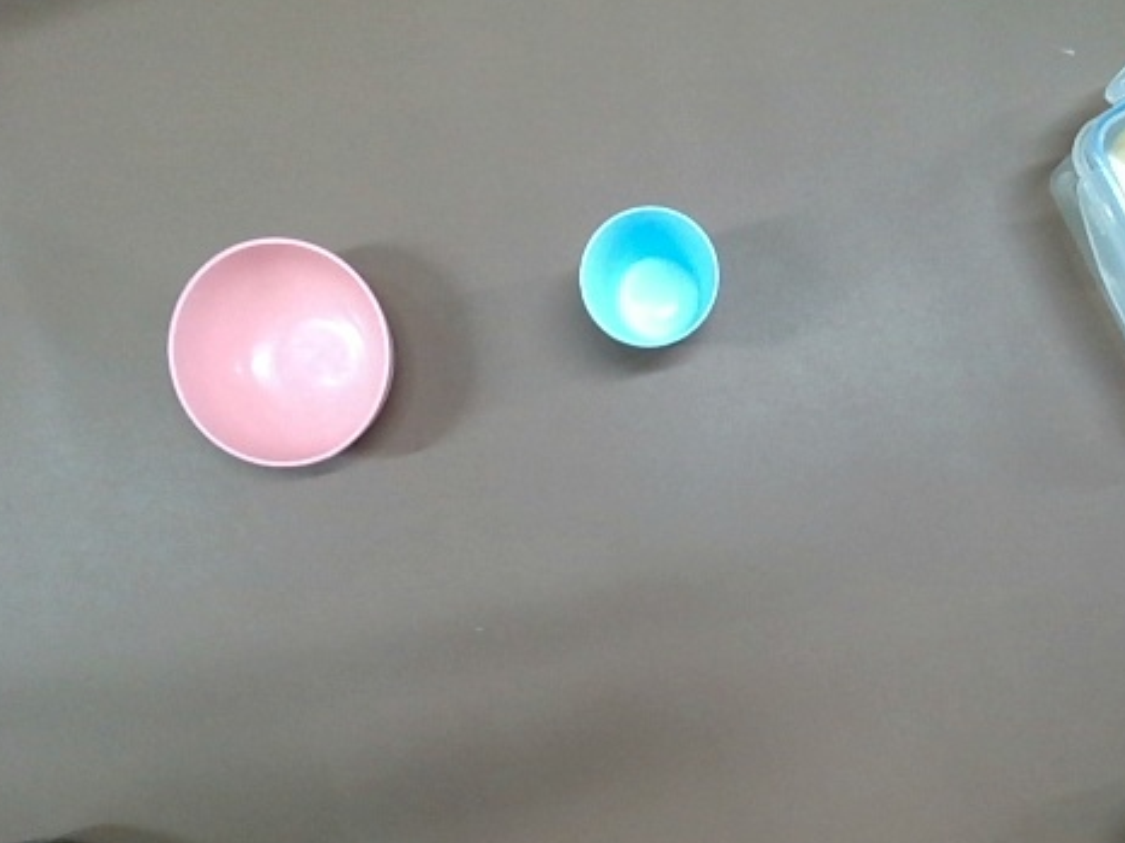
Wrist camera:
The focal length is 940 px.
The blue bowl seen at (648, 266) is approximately 3.2 inches in width.
